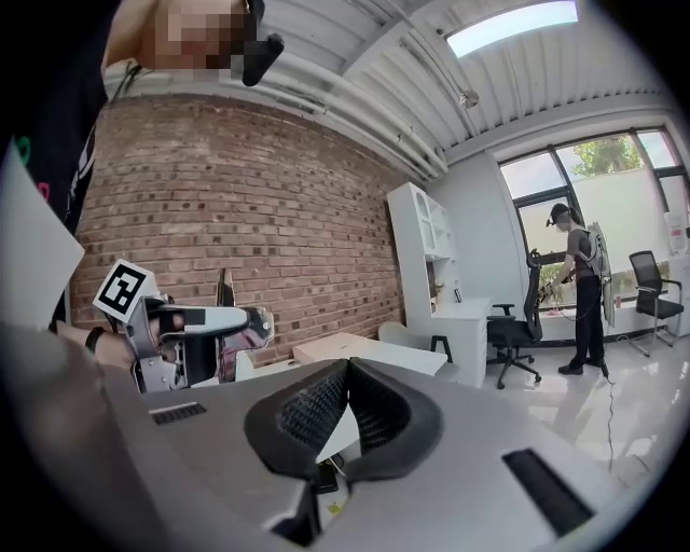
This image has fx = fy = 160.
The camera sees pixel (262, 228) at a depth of 82.4cm.
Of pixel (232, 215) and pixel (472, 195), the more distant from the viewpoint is pixel (472, 195).
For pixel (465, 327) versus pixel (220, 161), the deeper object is pixel (465, 327).
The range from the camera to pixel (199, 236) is 61.9cm.
